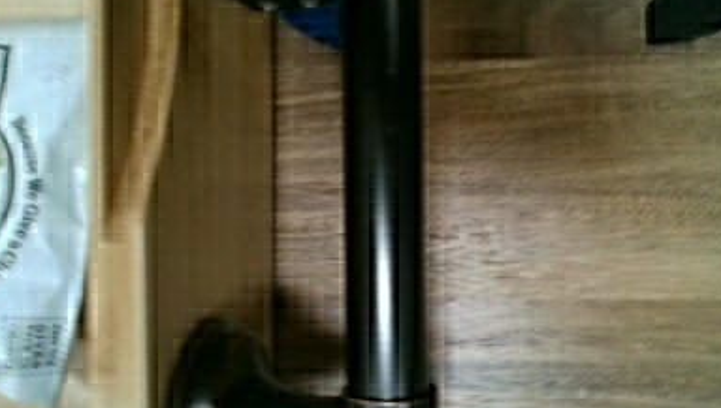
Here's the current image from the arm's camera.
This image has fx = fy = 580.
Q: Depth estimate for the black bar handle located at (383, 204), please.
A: Around 6 inches
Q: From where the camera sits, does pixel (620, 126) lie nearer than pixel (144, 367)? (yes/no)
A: No
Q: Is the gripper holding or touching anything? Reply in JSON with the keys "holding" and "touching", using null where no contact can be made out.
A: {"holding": null, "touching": null}
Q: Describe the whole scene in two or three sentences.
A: A shiny black cylindrical bar crosses the view from top to bottom, with a curved dark part near its lower end. Light-coloured wood and part of a white bag with dark printing are on the left, and a brown wood-grain surface fills the right. A bit of blue shows at the top beside the bar, and a dark object sits in the upper right corner.
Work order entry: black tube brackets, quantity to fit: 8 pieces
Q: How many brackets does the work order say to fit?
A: 8 pieces
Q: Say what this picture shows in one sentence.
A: A blurry close view shows a glossy black tube running up and down in front of a brown wood-grain surface, with pale wooden pieces and a printed white bag at the left.
